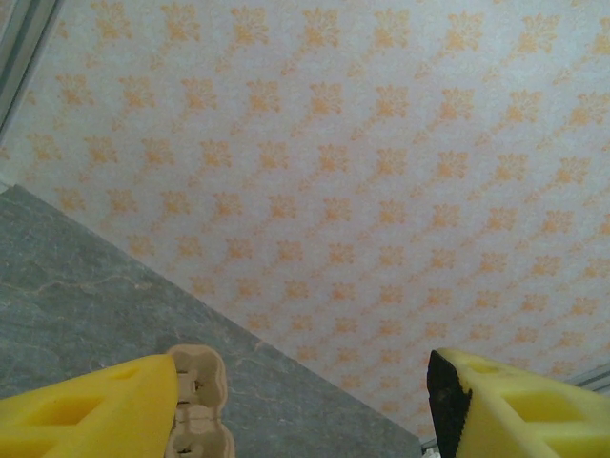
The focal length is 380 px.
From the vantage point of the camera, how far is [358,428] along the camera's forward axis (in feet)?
2.835

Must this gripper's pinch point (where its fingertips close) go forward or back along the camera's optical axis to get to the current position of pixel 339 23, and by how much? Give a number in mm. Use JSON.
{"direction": "forward", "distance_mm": 398}

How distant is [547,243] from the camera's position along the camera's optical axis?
2.157 feet

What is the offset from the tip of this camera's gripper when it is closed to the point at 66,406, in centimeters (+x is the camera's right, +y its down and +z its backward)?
(-4.6, -0.1, 2.2)

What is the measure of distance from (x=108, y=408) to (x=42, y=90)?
2.156 feet

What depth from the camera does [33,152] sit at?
617 millimetres

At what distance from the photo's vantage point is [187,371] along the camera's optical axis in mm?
583

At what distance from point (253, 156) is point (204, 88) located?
0.403 ft

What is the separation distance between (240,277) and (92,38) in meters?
0.457

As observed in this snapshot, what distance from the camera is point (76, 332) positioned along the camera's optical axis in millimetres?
563

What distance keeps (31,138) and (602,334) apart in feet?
3.715

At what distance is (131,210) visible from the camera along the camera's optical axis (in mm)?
670

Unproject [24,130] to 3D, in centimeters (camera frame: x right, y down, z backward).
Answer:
(-44.4, -16.0, -59.7)

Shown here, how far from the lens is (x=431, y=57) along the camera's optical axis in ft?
1.666

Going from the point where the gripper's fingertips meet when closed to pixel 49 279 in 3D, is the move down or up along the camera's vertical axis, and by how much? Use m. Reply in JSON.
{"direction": "down", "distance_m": 0.043}

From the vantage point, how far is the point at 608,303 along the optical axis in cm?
72.1

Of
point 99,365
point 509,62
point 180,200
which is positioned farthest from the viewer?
point 180,200

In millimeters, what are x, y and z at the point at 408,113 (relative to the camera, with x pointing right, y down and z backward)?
(159, -172, -551)

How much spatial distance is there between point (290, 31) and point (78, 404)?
1.718 ft

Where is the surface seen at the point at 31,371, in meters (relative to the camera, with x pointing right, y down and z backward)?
(-0.356, 0.188, -0.492)

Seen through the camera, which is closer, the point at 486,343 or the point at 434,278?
the point at 434,278

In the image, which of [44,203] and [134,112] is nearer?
[134,112]

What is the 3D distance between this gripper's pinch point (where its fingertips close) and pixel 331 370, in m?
0.844

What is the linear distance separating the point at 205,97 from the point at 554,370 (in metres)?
0.921

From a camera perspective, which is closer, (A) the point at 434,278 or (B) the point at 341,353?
(A) the point at 434,278

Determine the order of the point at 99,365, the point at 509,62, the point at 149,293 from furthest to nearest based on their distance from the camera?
the point at 149,293, the point at 99,365, the point at 509,62

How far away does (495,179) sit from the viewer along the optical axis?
23.57 inches
